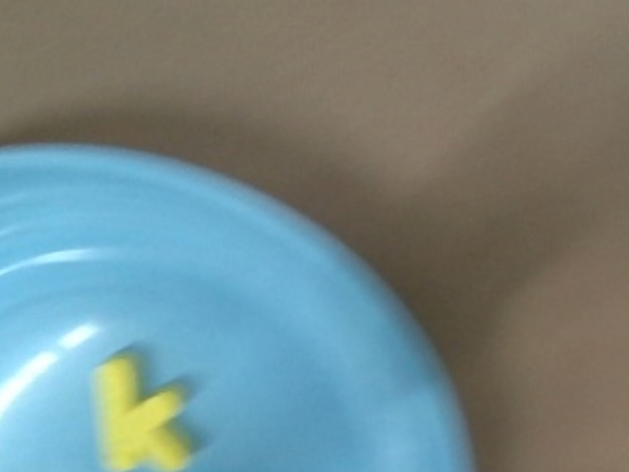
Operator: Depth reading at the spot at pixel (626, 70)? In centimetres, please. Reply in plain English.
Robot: The depth is 19.6 cm.
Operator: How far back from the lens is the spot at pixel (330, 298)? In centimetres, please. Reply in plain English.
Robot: 20.2 cm from the camera.
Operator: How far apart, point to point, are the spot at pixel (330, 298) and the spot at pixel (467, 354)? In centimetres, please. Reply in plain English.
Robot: approx 4.5 cm
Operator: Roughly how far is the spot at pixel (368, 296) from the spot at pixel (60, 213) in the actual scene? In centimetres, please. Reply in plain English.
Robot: Looks like 8.1 cm.
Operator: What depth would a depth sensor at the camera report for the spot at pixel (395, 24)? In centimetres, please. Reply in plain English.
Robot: Estimated at 20.0 cm.
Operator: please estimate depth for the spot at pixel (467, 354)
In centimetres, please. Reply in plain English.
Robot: About 21.6 cm from the camera.
